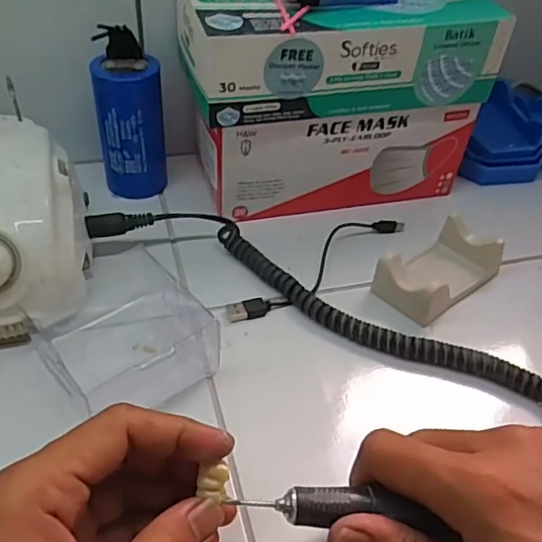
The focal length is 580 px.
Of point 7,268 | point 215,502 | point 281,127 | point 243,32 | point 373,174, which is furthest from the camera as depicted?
point 373,174

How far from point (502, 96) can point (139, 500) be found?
46.5cm

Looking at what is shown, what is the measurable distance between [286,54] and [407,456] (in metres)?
0.25

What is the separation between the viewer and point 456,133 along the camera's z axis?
454 millimetres

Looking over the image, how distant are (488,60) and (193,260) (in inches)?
9.84

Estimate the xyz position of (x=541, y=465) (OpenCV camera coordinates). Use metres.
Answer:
(0.103, 0.075, 0.221)

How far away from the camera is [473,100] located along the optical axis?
435mm

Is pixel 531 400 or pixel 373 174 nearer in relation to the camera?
pixel 531 400

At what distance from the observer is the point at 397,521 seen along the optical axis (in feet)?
0.78

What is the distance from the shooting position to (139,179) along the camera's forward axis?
454 millimetres

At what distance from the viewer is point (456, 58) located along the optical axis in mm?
401

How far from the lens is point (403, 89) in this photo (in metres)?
0.41

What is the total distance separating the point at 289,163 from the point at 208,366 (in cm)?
16.7

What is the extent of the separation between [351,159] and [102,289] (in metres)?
0.21

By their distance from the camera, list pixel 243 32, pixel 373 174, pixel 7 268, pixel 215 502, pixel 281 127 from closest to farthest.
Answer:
pixel 215 502 < pixel 7 268 < pixel 243 32 < pixel 281 127 < pixel 373 174

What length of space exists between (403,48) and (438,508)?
28.5 cm

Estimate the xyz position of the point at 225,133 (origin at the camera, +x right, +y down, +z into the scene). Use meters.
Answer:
(-0.031, -0.095, 0.398)

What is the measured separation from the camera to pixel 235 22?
36.0 centimetres

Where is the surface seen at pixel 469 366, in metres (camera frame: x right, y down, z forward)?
(0.120, 0.058, 0.349)

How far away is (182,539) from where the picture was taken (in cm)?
22.4

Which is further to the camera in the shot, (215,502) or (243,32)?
(243,32)

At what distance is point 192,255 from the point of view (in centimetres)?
41.5

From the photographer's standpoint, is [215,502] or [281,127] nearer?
[215,502]
